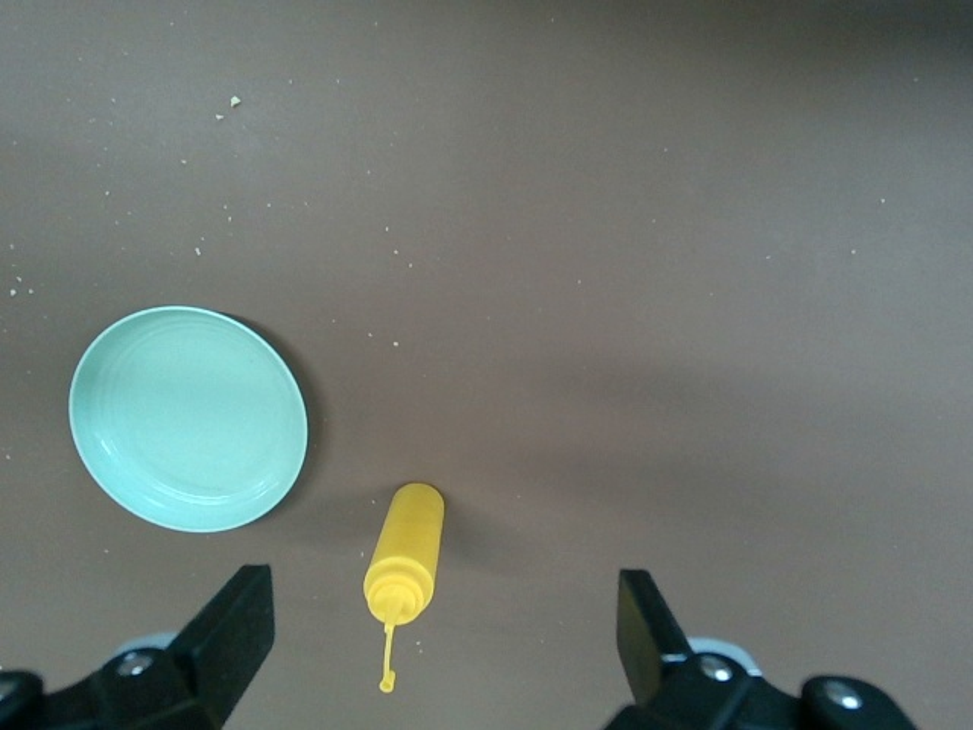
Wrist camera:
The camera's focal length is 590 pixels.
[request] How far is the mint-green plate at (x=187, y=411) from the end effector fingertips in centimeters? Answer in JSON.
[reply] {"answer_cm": 42.8}
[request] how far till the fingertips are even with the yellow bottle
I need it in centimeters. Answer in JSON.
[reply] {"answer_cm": 21.5}
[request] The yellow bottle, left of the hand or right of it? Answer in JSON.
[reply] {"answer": "left"}
